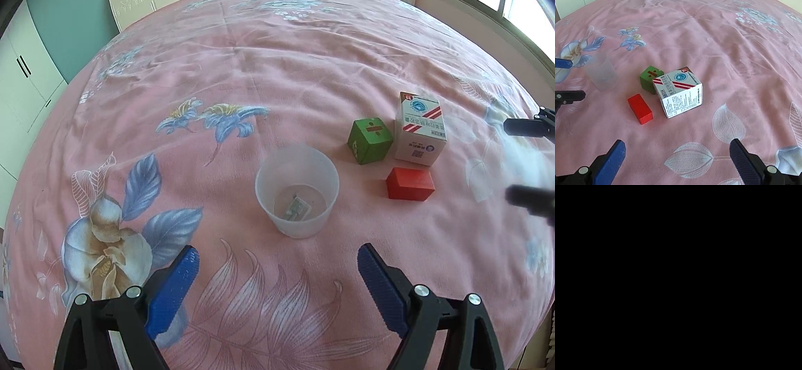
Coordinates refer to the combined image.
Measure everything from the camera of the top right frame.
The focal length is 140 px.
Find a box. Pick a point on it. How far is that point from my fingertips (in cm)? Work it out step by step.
Where the fingertips would meet: pixel (678, 142), depth ≈ 12.9 cm
Box: pixel (681, 96), depth ≈ 17.3 cm
Ahead = object depth − fingertip depth = 17.3 − 12.9 = 4.4 cm
Right of the fingertips ≈ 0.4 cm
Down from the fingertips ≈ -4.6 cm
Total distance = √(ahead² + right² + down²) = √(4.4² + 0.4² + (-4.6)²) = 6.4 cm
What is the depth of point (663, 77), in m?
0.190
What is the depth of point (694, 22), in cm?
36.8
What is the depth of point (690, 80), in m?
0.178
